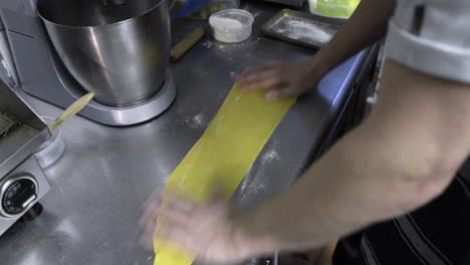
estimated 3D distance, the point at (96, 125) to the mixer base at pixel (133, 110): 9cm
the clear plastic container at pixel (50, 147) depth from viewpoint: 94cm
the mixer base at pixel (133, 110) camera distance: 99cm
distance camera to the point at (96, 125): 102cm
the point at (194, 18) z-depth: 132cm
